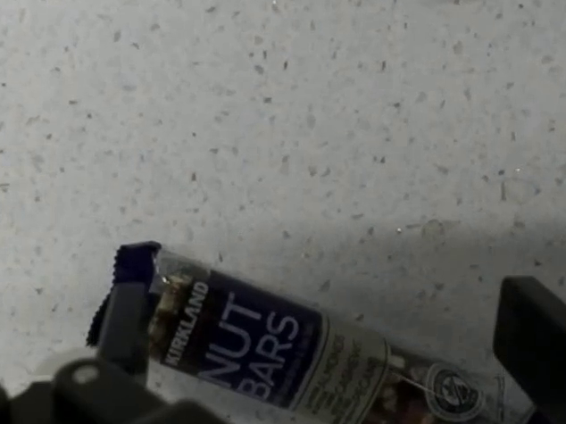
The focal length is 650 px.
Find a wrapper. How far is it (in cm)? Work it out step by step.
Position in the image: (238, 336)
Opposite edges: (288, 410), (326, 313)
Span in pixels = √((326 − 288)² + (410 − 313)²) = 104 px
Physical span ≈ 3.4 cm
Distance from the camera = focal length × physical span ÷ span in pixels = 650 × 3.4 ÷ 104 = 21.2 cm
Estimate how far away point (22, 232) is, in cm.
22.5
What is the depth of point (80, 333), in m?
0.23
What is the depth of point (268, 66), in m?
0.20
